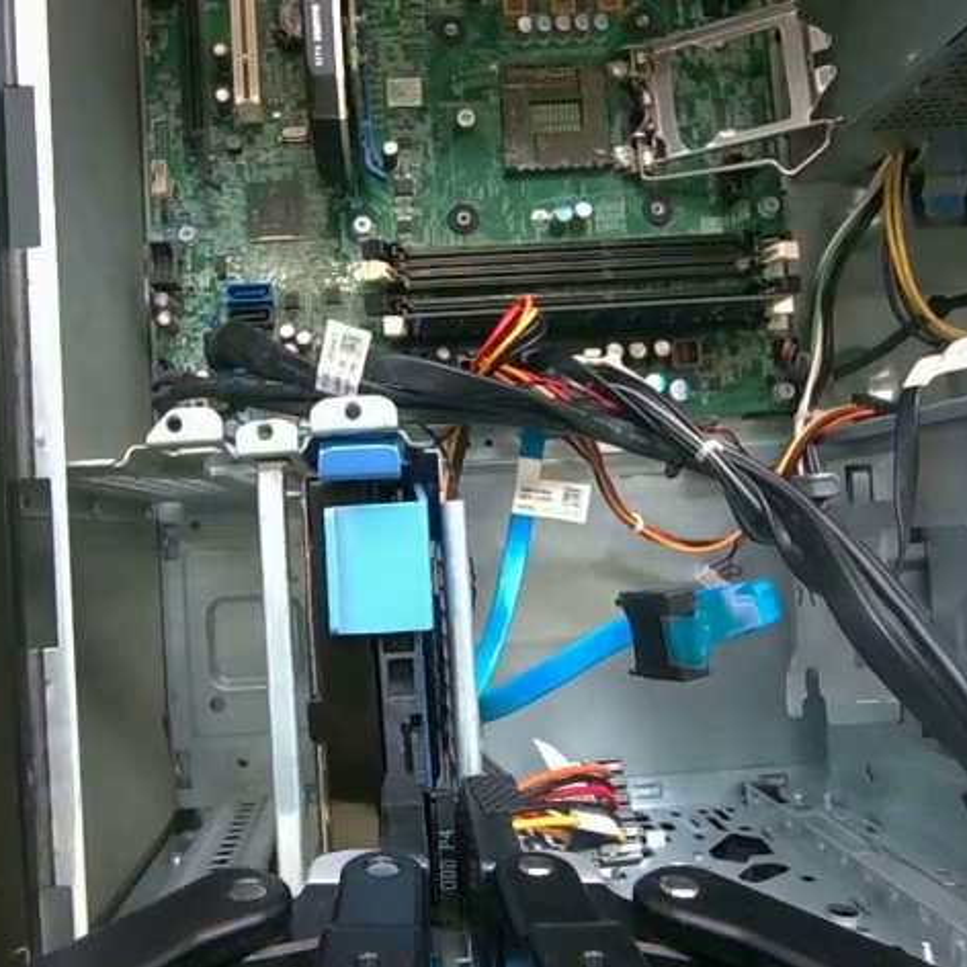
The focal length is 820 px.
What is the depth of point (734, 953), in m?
0.095
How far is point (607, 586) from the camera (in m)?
0.324
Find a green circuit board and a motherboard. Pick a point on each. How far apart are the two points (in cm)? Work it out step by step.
Green circuit board: at (240, 203), depth ≈ 31.0 cm
Motherboard: at (390, 169), depth ≈ 31.0 cm
Offset across the image ≈ 5.9 cm
Depth offset = 31.0 − 31.0 = 0.0 cm
Straight-line distance = √(offset across the image² + depth offset²) = √(5.9² + 0.0²) = 5.9 cm
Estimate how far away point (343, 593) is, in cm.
16.5
